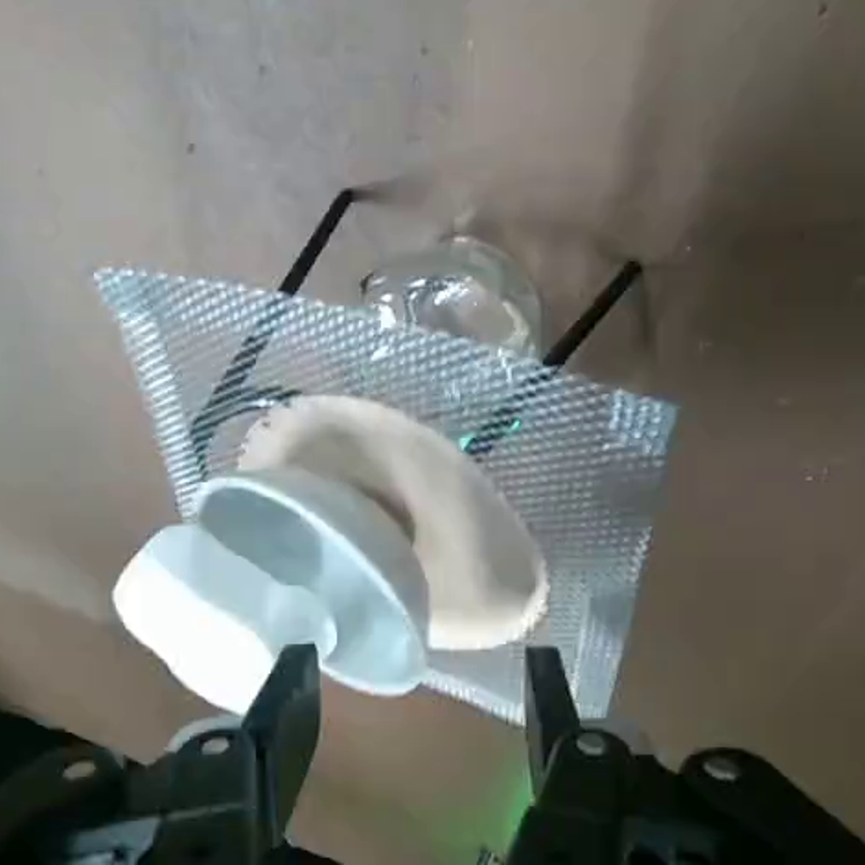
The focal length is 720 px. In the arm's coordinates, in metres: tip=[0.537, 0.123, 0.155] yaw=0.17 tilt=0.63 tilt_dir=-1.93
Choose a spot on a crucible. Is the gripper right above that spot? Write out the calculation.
Crucible: pixel (271, 580)
Spot straight below the gripper: (434, 655)
Error right in the image ~ -0.030 m
Error up in the image ~ 0.026 m
Image right, in the arm's axes = (cos(yaw), sin(yaw)) = (cos(0.17), sin(0.17)) = (0.986, 0.169)
Image up, in the arm's axes = (-sin(yaw), cos(yaw)) = (-0.169, 0.986)
Move = error right * image right + error up * image up = -0.030 * (0.986, 0.169) + 0.026 * (-0.169, 0.986) = (-0.034, 0.021) m
Target = tip + move = (0.537, 0.123) + (-0.034, 0.021) = (0.503, 0.144) m
Distance to move = sqrt((-0.034)**2 + 0.021**2) = 0.040 m
Lined up (within 0.02 m)? 0.040 >= 0.02, so no
